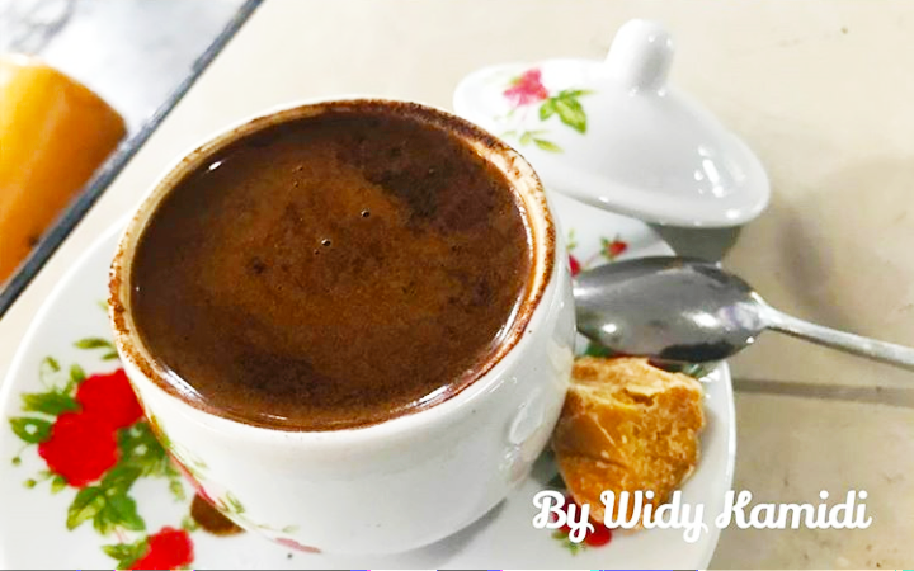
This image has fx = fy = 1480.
Comparing pixel (682, 159) with the white ceramic coffee cup, the nearer to the camera is the white ceramic coffee cup.
In this image, the depth of pixel (286, 213) is roughly 27.0 cm.
From where the picture was taken, pixel (769, 401) is about 29.5 cm away.
Relative to the camera, pixel (118, 391) sits at a depth of 29.1 cm.
Measured in 3D, the distance from pixel (118, 391) to the white ceramic coffee cup located at (389, 453) is 7.8 cm.
